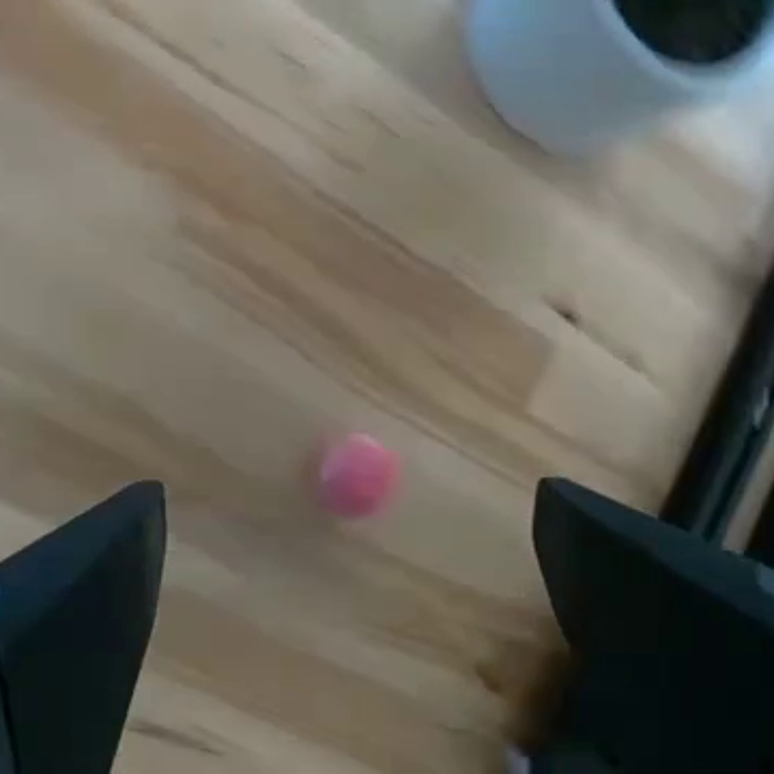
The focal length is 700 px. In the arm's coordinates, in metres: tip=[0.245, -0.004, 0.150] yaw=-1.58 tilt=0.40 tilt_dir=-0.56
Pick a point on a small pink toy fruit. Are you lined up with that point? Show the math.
Small pink toy fruit: pixel (357, 474)
Spot straight below the gripper: (228, 430)
Gap right in the picture ≈ 0.054 m
Gap up in the picture ≈ -0.019 m
Picture right, in the arm's axes = (cos(yaw), sin(yaw)) = (cos(-1.58), sin(-1.58)) = (-0.009, -1.000)
Picture up, in the arm's axes = (-sin(yaw), cos(yaw)) = (1.000, -0.009)
Move = gap right * picture right + gap up * picture up = 0.054 * (-0.009, -1.000) + (-0.019) * (1.000, -0.009) = (-0.019, -0.054) m
Target = tip + move = (0.245, -0.004) + (-0.019, -0.054) = (0.226, -0.058) m
Length of the move = sqrt((-0.019)^2 + (-0.054)^2) = 0.057 m
Lined up (within 0.02 m)? 0.057 >= 0.02, so no
